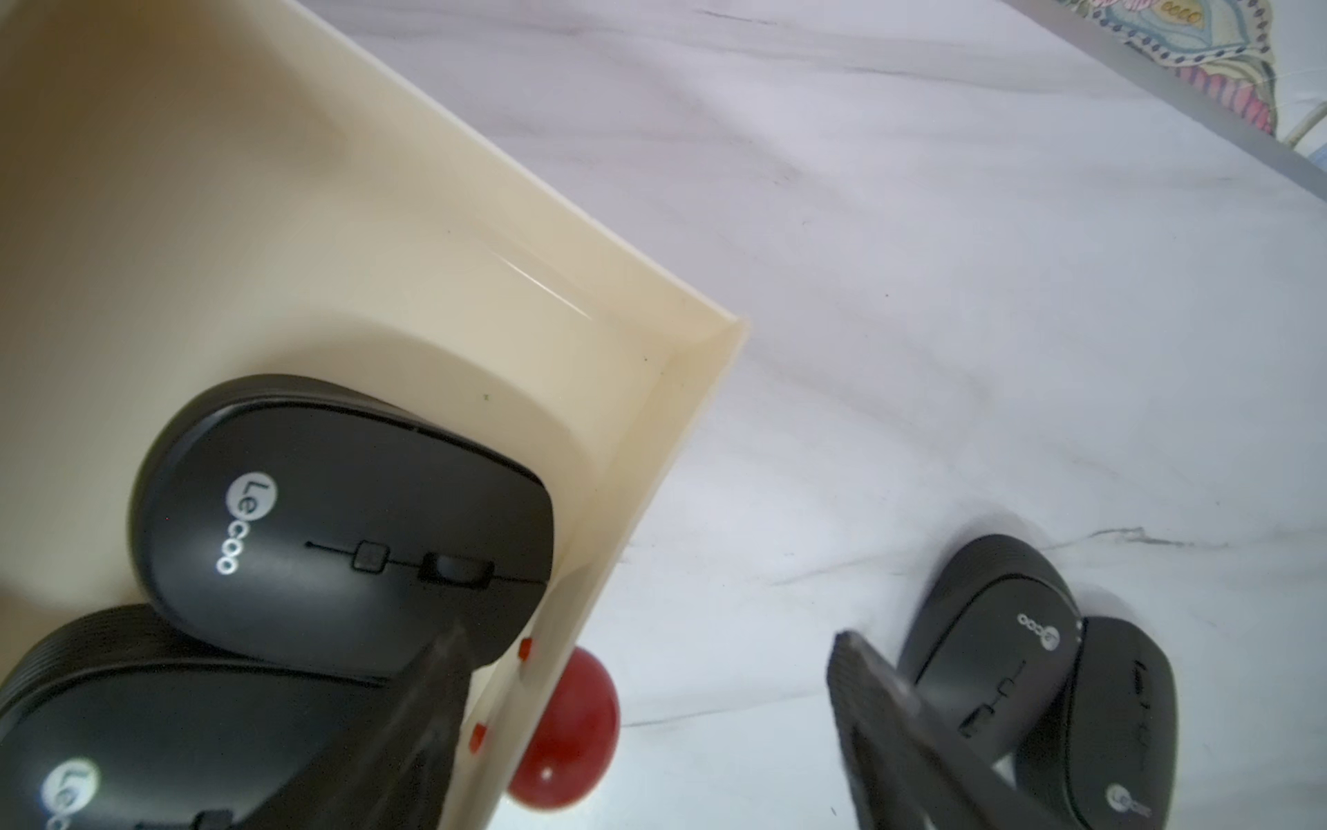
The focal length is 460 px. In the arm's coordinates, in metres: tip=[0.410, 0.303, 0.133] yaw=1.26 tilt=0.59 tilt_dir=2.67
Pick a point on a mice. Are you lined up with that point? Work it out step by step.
Mice: at (1094, 762)
Going straight down, the gripper lands at: (622, 549)
Gap right in the picture ≈ 0.203 m
Gap up in the picture ≈ -0.081 m
Picture right, in the arm's axes = (cos(yaw), sin(yaw)) = (cos(1.26), sin(1.26)) = (0.306, 0.952)
Picture up, in the arm's axes = (-sin(yaw), cos(yaw)) = (-0.952, 0.306)
Move = gap right · picture right + gap up · picture up = 0.203 · (0.306, 0.952) + (-0.081) · (-0.952, 0.306) = (0.139, 0.168) m
New position = tip + move = (0.410, 0.303) + (0.139, 0.168) = (0.549, 0.471) m
Length of the move = √(0.139² + 0.168²) = 0.218 m
Lined up (within 0.02 m)? 0.218 ≥ 0.02, so no
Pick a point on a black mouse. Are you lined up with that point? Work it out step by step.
Black mouse: at (992, 638)
Going straight down, the gripper lands at: (622, 549)
Gap right in the picture ≈ 0.159 m
Gap up in the picture ≈ -0.032 m
Picture right, in the arm's axes = (cos(yaw), sin(yaw)) = (cos(1.26), sin(1.26)) = (0.306, 0.952)
Picture up, in the arm's axes = (-sin(yaw), cos(yaw)) = (-0.952, 0.306)
Move = gap right · picture right + gap up · picture up = 0.159 · (0.306, 0.952) + (-0.032) · (-0.952, 0.306) = (0.079, 0.142) m
New position = tip + move = (0.410, 0.303) + (0.079, 0.142) = (0.489, 0.445) m
Length of the move = √(0.079² + 0.142²) = 0.162 m
Lined up (within 0.02 m)? 0.162 ≥ 0.02, so no
